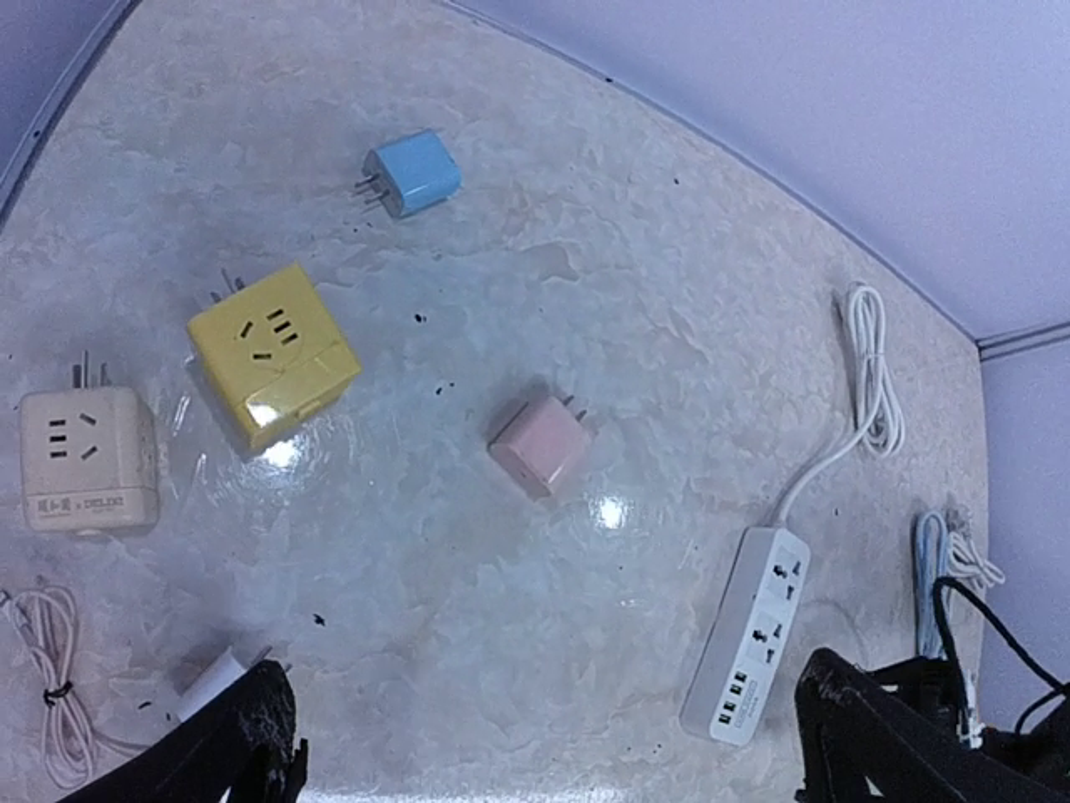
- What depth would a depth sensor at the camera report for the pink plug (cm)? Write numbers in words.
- Thirty-two centimetres
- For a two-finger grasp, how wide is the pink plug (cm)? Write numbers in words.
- Five centimetres
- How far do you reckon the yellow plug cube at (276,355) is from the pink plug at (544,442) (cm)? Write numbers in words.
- Fifteen centimetres
